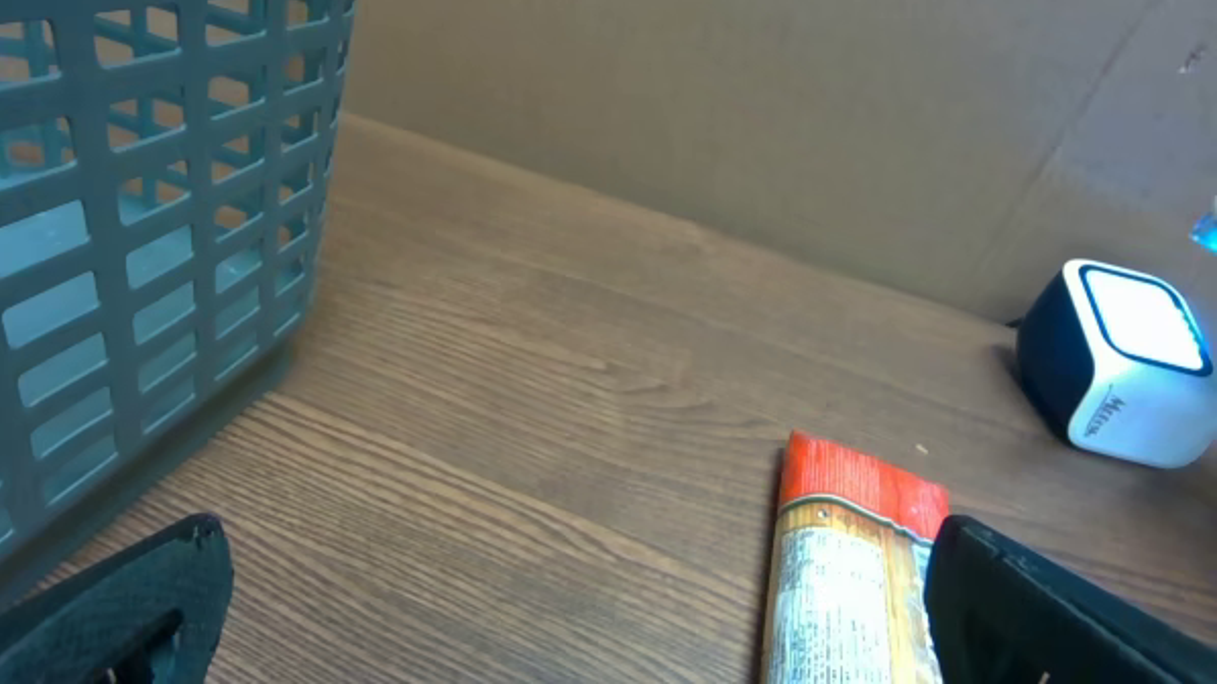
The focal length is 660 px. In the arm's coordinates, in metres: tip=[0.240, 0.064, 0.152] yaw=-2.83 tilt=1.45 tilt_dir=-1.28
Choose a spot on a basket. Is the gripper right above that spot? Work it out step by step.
Basket: at (129, 72)
Going straight down, the gripper lands: below the image
Gap right in the image ≈ -0.121 m
Gap up in the image ≈ 0.118 m
Image right, in the arm's axes = (cos(yaw), sin(yaw)) = (cos(-2.83), sin(-2.83)) = (-0.952, -0.307)
Image up, in the arm's axes = (-sin(yaw), cos(yaw)) = (0.307, -0.952)
Move = gap right × image right + gap up × image up = -0.121 × (-0.952, -0.307) + 0.118 × (0.307, -0.952) = (0.151, -0.075) m
Goal = tip + move = (0.240, 0.064) + (0.151, -0.075) = (0.391, -0.011) m
Length of the move = √(0.151² + (-0.075)²) = 0.169 m
Lined up (within 0.02 m)? 0.169 ≥ 0.02, so no
